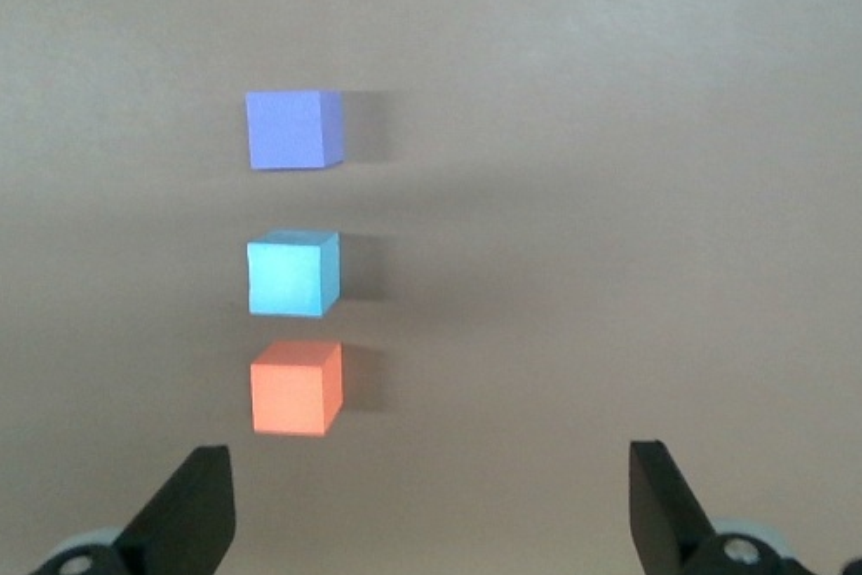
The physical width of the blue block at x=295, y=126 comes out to 7.4 centimetres.
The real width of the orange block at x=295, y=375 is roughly 7.9 centimetres.
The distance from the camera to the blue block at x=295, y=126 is 52.1 centimetres.
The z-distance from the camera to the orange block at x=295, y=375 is 56.5 centimetres.
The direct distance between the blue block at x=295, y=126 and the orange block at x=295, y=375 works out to 20.9 centimetres.
